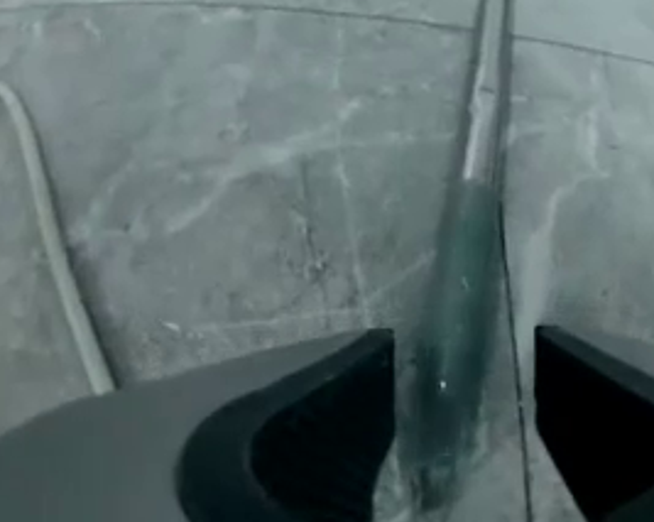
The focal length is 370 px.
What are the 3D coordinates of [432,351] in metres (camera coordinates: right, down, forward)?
(0.034, 0.032, 0.125)

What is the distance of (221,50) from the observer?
0.562ft

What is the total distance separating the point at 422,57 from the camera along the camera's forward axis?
162 mm

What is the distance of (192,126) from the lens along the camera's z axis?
6.31 inches

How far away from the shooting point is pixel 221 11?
0.179 meters

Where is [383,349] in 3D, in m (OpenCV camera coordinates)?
(0.013, 0.023, 0.097)

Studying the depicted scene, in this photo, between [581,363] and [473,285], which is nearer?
[581,363]

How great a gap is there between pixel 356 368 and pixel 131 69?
0.177m

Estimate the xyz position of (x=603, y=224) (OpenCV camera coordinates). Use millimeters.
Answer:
(119, -9, 132)

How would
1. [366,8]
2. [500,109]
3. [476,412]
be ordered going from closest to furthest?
[476,412] → [500,109] → [366,8]

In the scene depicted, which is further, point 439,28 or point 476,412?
point 439,28

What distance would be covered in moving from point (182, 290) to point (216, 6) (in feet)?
0.494

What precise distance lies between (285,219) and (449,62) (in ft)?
0.367

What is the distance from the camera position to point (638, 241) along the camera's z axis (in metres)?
0.129

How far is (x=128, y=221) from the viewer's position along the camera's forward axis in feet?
0.496

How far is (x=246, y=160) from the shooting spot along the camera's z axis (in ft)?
0.505

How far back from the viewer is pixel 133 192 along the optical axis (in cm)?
15.4

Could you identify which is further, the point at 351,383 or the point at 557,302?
the point at 557,302

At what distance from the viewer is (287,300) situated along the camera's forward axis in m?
0.139

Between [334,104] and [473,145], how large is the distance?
66 millimetres

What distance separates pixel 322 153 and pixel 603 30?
0.205 metres

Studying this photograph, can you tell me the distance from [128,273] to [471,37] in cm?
19.4

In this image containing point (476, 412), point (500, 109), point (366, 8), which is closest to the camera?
point (476, 412)
